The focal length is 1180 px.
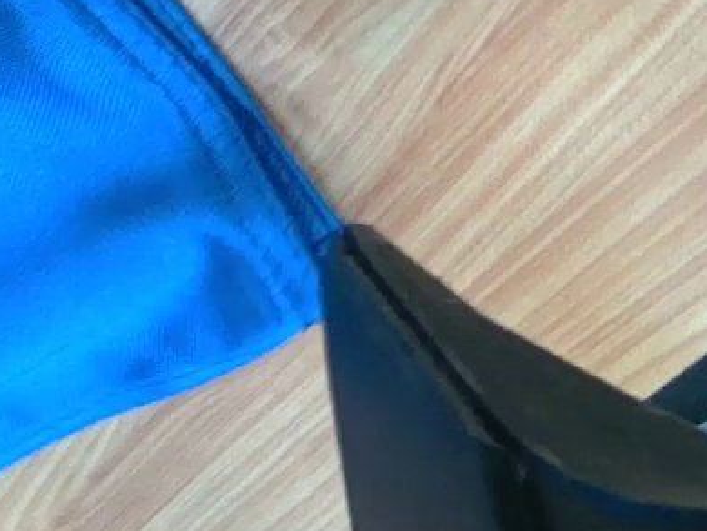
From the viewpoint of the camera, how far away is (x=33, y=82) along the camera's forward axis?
0.161 meters

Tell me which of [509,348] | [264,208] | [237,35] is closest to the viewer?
[509,348]

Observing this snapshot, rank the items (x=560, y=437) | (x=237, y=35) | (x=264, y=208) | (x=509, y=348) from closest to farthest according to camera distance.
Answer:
1. (x=560, y=437)
2. (x=509, y=348)
3. (x=237, y=35)
4. (x=264, y=208)

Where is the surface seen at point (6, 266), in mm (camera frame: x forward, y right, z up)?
(185, -56, 0)

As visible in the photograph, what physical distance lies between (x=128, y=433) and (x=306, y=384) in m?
0.035

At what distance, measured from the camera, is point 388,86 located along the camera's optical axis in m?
0.172

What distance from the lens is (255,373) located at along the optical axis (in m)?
0.212

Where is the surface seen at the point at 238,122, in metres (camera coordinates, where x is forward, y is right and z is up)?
(0.171, -0.017, 0.021)

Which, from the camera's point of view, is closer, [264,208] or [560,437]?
[560,437]

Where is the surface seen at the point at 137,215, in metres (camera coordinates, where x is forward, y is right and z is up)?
(0.181, -0.034, 0.008)

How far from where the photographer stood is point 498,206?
192 millimetres

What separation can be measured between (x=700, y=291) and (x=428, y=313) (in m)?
0.111

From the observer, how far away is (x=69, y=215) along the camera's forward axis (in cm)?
17.9

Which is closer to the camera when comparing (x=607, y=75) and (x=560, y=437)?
(x=560, y=437)

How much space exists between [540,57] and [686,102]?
2.5cm

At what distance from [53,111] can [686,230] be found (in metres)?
0.104

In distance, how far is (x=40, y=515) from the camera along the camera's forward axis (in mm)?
233

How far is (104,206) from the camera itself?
179mm

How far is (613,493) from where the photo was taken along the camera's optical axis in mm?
69

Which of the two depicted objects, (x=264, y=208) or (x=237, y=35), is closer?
(x=237, y=35)

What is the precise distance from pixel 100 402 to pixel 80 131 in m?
0.061

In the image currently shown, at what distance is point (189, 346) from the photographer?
20.3cm
